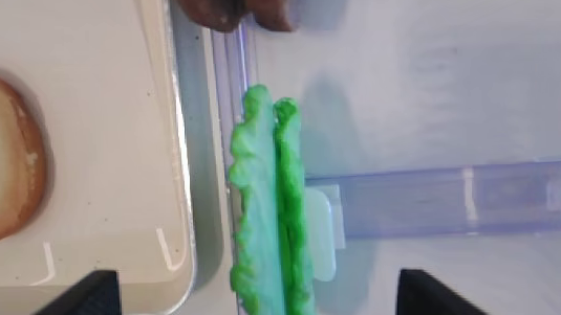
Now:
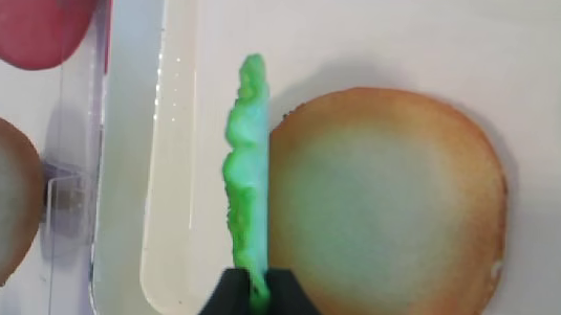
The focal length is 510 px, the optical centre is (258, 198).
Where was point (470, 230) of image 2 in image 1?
[7, 138]
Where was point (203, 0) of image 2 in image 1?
out of view
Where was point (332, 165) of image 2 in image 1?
out of view
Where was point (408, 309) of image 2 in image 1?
out of view
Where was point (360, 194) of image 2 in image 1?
out of view
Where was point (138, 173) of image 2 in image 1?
out of view
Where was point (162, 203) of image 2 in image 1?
out of view
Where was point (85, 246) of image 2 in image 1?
out of view
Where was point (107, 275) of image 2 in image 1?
out of view
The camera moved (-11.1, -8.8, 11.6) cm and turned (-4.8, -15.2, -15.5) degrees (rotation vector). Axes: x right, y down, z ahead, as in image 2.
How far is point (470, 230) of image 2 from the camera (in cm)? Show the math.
In image 1: (7, 138)
Lens distortion: small
Without the rotation = (7, 138) rotated by (4.8, 15.2, 15.5) degrees = (183, 58)
Parallax in x = 183 - 470 = -287 px
Pixels from centre = 183 - 258 = -75 px
Depth = (focal length * move right - pixels from centre * move ahead) / parallax = (510 * (-11.1) - (-75) * 11.6) / (-287) = (-5661 - (-870)) / (-287) = -4791 / (-287) = 16.7 cm
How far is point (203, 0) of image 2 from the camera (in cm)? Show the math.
In image 1: out of view, so can't triangulate
Depth by eye ~ 22.5 cm
